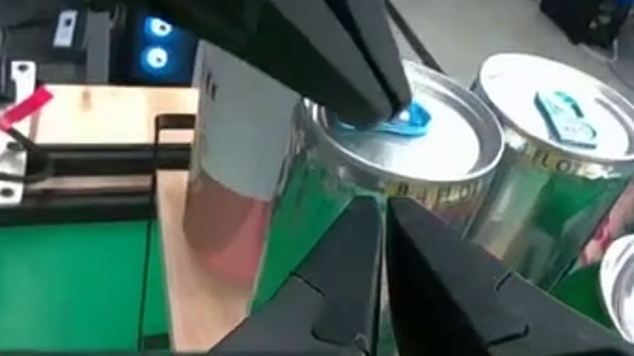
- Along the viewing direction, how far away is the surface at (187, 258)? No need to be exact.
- Roughly 27 cm from the viewpoint.
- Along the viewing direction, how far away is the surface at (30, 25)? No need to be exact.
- Roughly 175 cm from the viewpoint.
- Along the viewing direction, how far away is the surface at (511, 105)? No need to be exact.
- Roughly 16 cm from the viewpoint.
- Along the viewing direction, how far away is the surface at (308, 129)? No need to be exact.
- Roughly 14 cm from the viewpoint.
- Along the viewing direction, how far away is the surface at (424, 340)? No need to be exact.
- Roughly 8 cm from the viewpoint.
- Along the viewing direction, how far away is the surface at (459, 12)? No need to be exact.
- Roughly 305 cm from the viewpoint.
